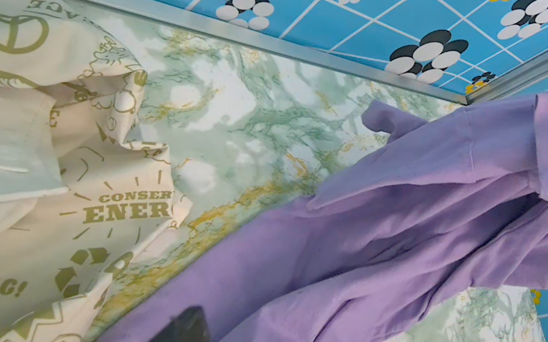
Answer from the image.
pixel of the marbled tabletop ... (x=250, y=113)
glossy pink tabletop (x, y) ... No glossy pink tabletop visible
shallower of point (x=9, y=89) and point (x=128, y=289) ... Point (x=9, y=89)
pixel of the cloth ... (x=421, y=228)
